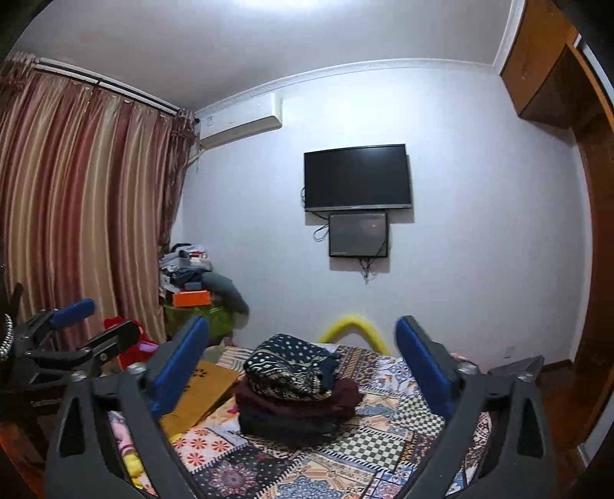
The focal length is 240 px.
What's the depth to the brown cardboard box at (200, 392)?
75 cm
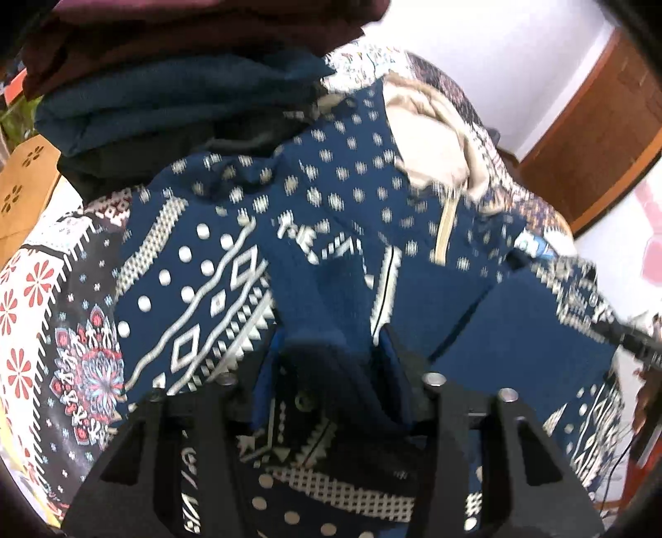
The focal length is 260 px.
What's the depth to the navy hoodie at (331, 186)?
18 cm
